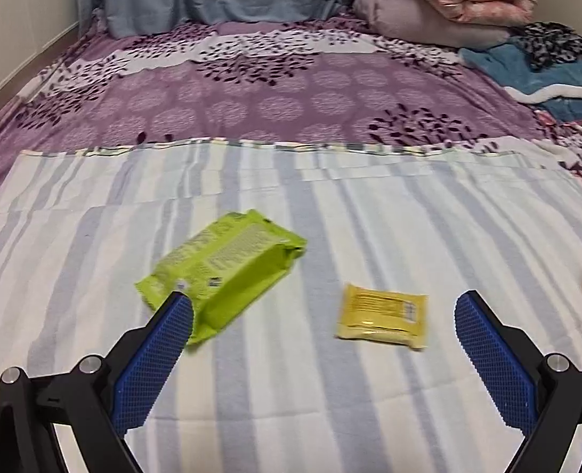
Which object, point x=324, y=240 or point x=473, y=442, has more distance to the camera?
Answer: Point x=324, y=240 is the farther one.
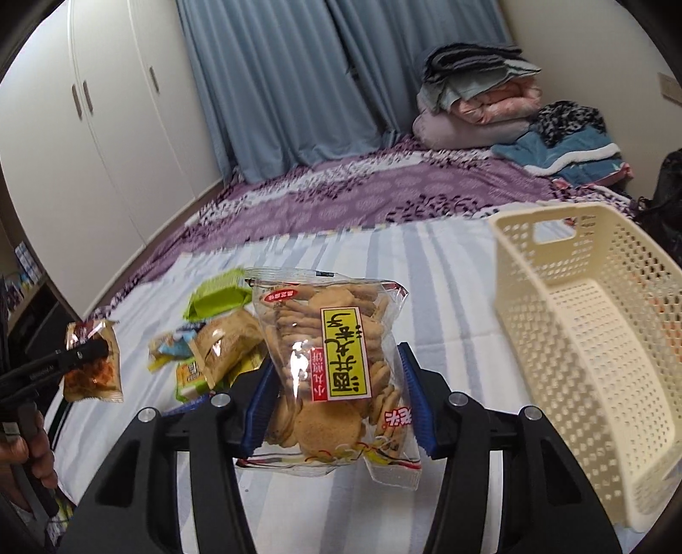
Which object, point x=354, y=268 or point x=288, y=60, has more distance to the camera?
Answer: Point x=288, y=60 is the farther one.
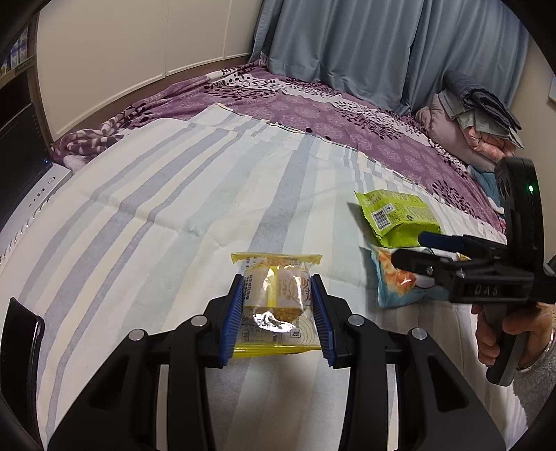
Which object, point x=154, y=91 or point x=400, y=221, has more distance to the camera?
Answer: Point x=154, y=91 is the farther one.
